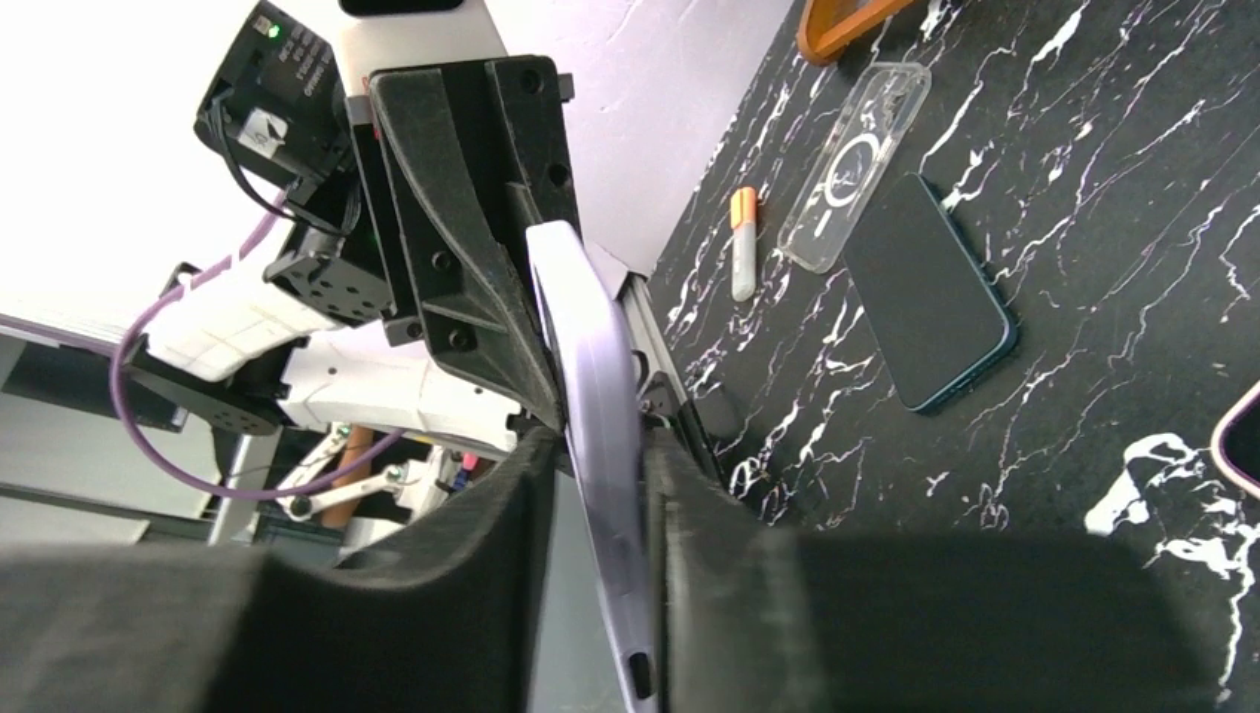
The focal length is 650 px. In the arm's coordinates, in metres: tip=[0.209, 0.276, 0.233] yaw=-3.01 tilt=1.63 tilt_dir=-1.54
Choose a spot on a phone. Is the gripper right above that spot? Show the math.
Phone: at (942, 326)
Where the gripper would land: (1158, 622)
Offset right in the picture ~ -0.009 m
Offset up in the picture ~ 0.162 m
Picture right, in the arm's axes = (cos(yaw), sin(yaw)) = (cos(-3.01), sin(-3.01)) = (-0.991, -0.131)
Picture up, in the arm's axes = (-sin(yaw), cos(yaw)) = (0.131, -0.991)
Move = offset right * picture right + offset up * picture up = -0.009 * (-0.991, -0.131) + 0.162 * (0.131, -0.991) = (0.030, -0.159) m
Target = tip + move = (0.209, 0.276) + (0.030, -0.159) = (0.239, 0.117) m
Length of the move = sqrt(0.030**2 + (-0.159)**2) = 0.162 m
Lined up (within 0.02 m)? 0.162 >= 0.02, so no
